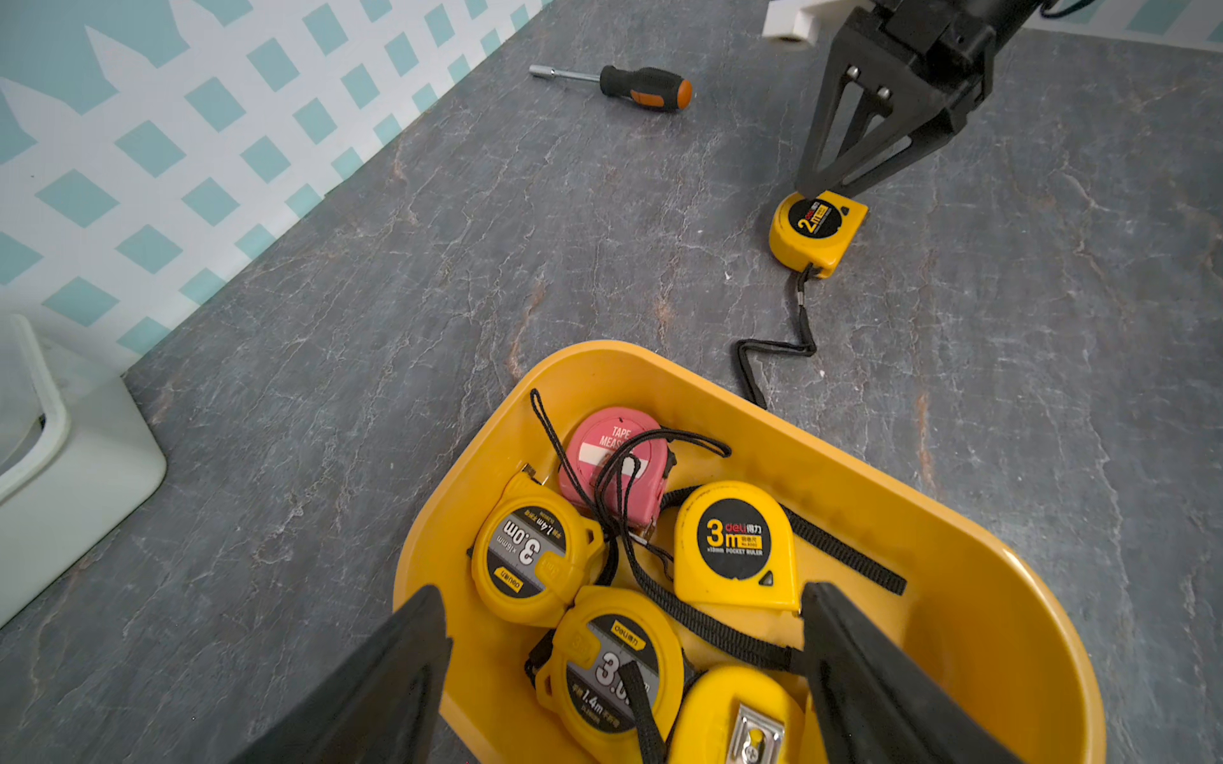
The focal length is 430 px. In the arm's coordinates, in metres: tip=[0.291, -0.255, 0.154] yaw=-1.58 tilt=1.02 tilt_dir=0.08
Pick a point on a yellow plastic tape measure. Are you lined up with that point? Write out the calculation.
Yellow plastic tape measure: pixel (613, 632)
Where the gripper would land if lowered straight down: (656, 627)
Offset right in the image ≈ -0.018 m
Offset up in the image ≈ -0.002 m
Image right, in the arm's axes = (cos(yaw), sin(yaw)) = (cos(-1.58), sin(-1.58)) = (-0.009, -1.000)
Image up, in the arm's axes = (-sin(yaw), cos(yaw)) = (1.000, -0.009)
Move = offset right × image right + offset up × image up = -0.018 × (-0.009, -1.000) + (-0.002) × (1.000, -0.009) = (-0.002, 0.018) m
Target = tip + move = (0.291, -0.255) + (-0.002, 0.018) = (0.289, -0.237) m
Length of the move = √((-0.002)² + 0.018²) = 0.018 m
Lined up (within 0.02 m)? 0.018 < 0.02, so yes
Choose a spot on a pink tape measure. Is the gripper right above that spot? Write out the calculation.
Pink tape measure: pixel (618, 423)
Where the gripper would land if lowered straight down: (656, 627)
Offset right in the image ≈ -0.017 m
Offset up in the image ≈ 0.095 m
Image right, in the arm's axes = (cos(yaw), sin(yaw)) = (cos(-1.58), sin(-1.58)) = (-0.009, -1.000)
Image up, in the arm's axes = (-sin(yaw), cos(yaw)) = (1.000, -0.009)
Move = offset right × image right + offset up × image up = -0.017 × (-0.009, -1.000) + 0.095 × (1.000, -0.009) = (0.095, 0.016) m
Target = tip + move = (0.291, -0.255) + (0.095, 0.016) = (0.386, -0.239) m
Length of the move = √(0.095² + 0.016²) = 0.096 m
Lined up (within 0.02 m)? 0.096 ≥ 0.02, so no
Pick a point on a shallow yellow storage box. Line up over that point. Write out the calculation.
Shallow yellow storage box: pixel (978, 622)
Where the gripper would land if lowered straight down: (656, 627)
Offset right in the image ≈ 0.130 m
Offset up in the image ≈ -0.001 m
Image right, in the arm's axes = (cos(yaw), sin(yaw)) = (cos(-1.58), sin(-1.58)) = (-0.009, -1.000)
Image up, in the arm's axes = (-sin(yaw), cos(yaw)) = (1.000, -0.009)
Move = offset right × image right + offset up × image up = 0.130 × (-0.009, -1.000) + (-0.001) × (1.000, -0.009) = (-0.002, -0.130) m
Target = tip + move = (0.291, -0.255) + (-0.002, -0.130) = (0.289, -0.385) m
Length of the move = √((-0.002)² + (-0.130)²) = 0.130 m
Lined up before the move (within 0.02 m)? 0.130 ≥ 0.02, so no
